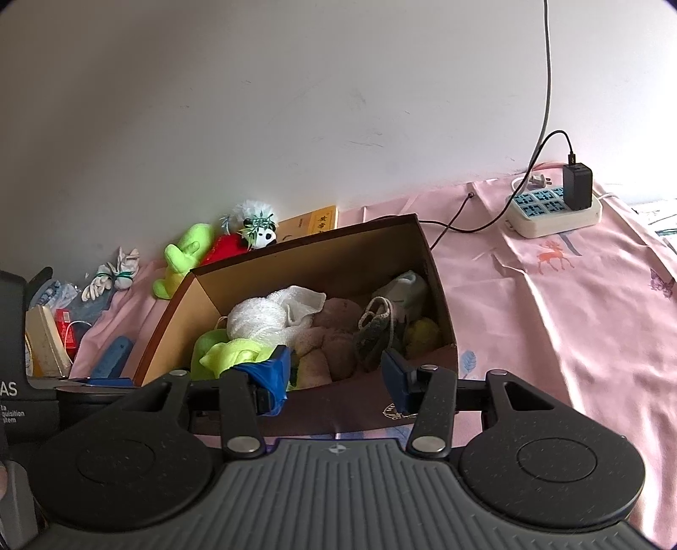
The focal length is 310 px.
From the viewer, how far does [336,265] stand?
1.309ft

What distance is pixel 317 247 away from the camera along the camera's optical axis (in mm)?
383

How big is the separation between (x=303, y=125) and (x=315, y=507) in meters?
0.596

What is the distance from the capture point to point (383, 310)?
10.67 inches

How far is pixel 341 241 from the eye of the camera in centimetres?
37.8

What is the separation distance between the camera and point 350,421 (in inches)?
9.75

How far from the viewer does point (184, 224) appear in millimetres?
675

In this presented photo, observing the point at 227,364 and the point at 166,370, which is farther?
the point at 166,370

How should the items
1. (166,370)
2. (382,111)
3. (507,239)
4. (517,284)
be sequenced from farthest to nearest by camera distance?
(382,111)
(507,239)
(517,284)
(166,370)

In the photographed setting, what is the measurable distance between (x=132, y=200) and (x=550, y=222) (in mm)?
857

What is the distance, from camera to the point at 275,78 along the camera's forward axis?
1.588 feet

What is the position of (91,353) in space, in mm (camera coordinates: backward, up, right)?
(-527, -175, -550)

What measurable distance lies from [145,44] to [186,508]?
2.382 feet

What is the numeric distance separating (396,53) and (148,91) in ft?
1.622

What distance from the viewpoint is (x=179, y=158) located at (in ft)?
1.894

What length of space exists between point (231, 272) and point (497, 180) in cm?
53.3

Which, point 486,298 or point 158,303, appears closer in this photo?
point 486,298

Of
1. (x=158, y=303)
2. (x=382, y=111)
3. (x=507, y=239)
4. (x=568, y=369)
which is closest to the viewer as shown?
(x=568, y=369)

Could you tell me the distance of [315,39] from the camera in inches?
17.26

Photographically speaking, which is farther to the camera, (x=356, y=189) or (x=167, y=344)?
(x=356, y=189)

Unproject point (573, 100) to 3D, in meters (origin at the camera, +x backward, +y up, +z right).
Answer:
(-0.451, 0.372, 0.501)

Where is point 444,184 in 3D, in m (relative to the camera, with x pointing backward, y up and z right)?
(-0.601, 0.186, 0.218)

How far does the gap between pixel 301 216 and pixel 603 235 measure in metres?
0.570
